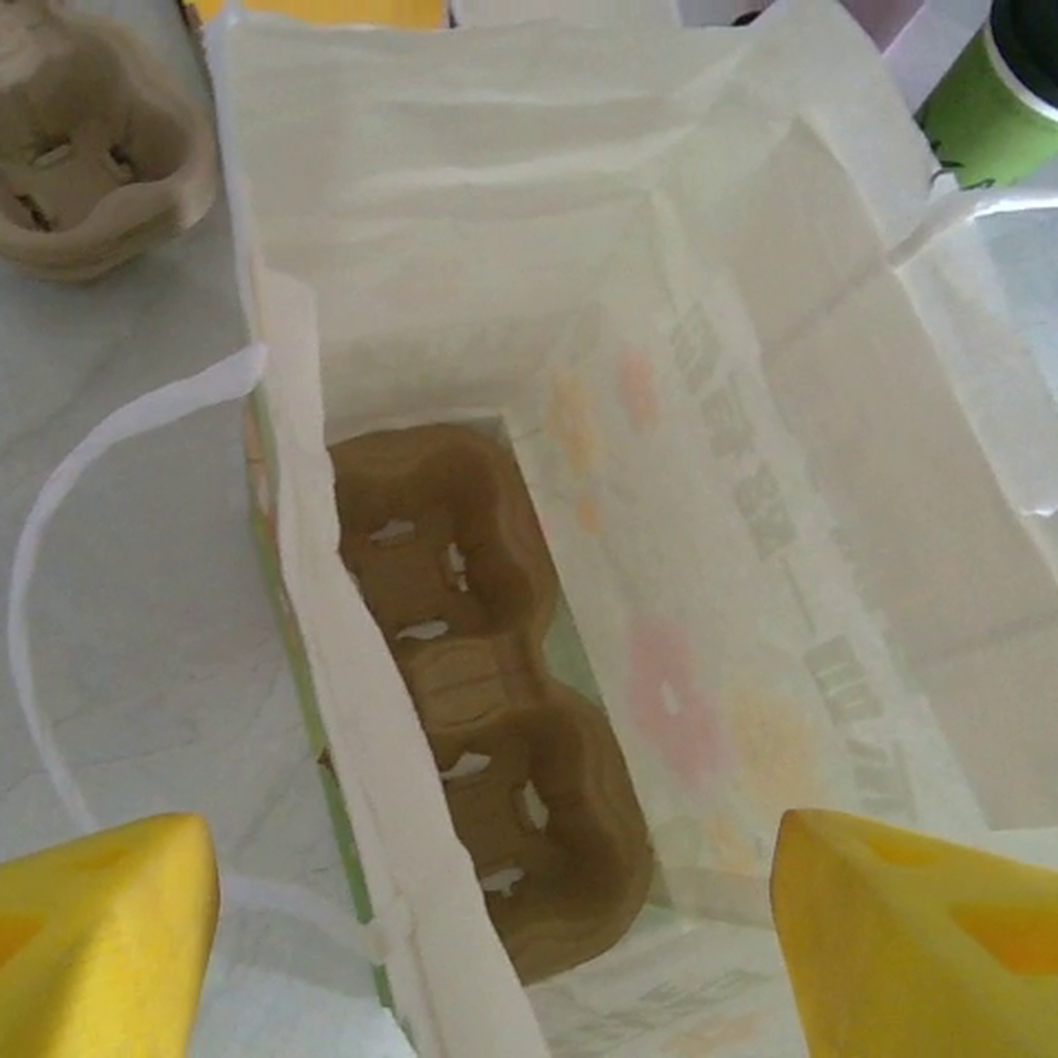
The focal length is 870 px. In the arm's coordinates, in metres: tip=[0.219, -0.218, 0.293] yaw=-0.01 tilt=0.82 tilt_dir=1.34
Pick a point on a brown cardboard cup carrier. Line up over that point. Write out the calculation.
Brown cardboard cup carrier: pixel (477, 684)
Where the gripper would land: (328, 845)
Gap right in the picture ≈ 0.054 m
Gap up in the picture ≈ 0.062 m
Picture right, in the arm's axes = (cos(yaw), sin(yaw)) = (cos(-0.01), sin(-0.01)) = (1.000, -0.010)
Picture up, in the arm's axes = (-sin(yaw), cos(yaw)) = (0.010, 1.000)
Move = gap right * picture right + gap up * picture up = 0.054 * (1.000, -0.010) + 0.062 * (0.010, 1.000) = (0.055, 0.061) m
New position = tip + move = (0.219, -0.218) + (0.055, 0.061) = (0.274, -0.157) m
Distance to move = sqrt(0.055^2 + 0.061^2) = 0.082 m
Lined up before moving (within 0.02 m)? 0.082 >= 0.02, so no
